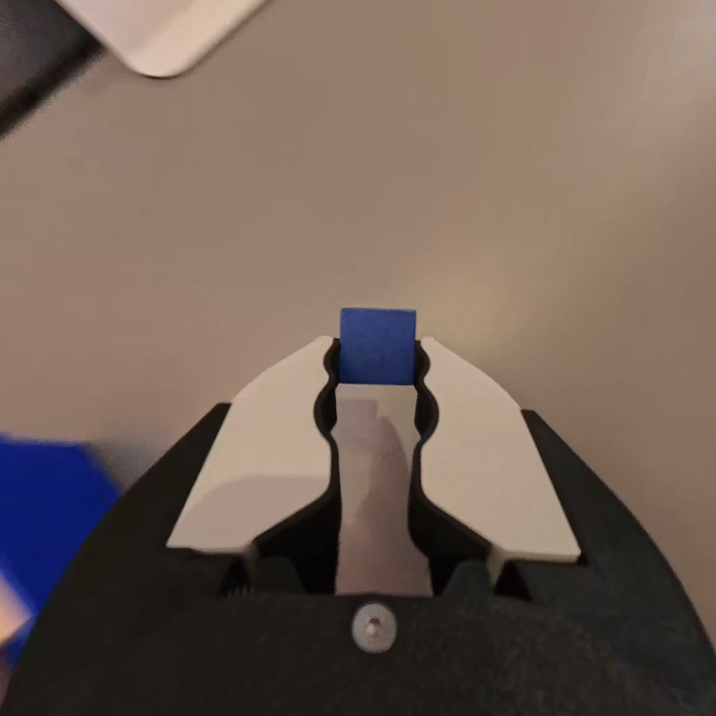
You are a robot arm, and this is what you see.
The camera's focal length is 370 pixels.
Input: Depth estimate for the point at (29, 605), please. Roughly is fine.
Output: 14 cm
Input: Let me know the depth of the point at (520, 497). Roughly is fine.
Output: 7 cm
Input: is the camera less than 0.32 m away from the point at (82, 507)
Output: yes
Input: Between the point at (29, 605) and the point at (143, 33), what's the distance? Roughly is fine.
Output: 37 cm
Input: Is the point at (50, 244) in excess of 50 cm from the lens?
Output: no
